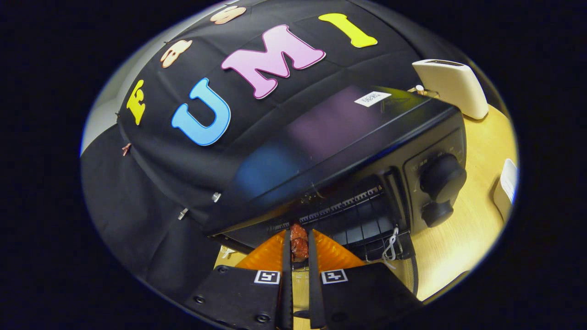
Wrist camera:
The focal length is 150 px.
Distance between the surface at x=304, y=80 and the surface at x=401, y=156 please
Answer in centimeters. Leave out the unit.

56.6

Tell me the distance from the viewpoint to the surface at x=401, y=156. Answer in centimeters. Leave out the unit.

7.5

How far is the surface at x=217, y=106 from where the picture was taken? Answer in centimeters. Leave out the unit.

53.5

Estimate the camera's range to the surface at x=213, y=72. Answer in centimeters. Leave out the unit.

43.2

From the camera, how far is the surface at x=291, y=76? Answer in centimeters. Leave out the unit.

47.1

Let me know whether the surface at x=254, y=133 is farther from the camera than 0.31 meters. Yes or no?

Yes.

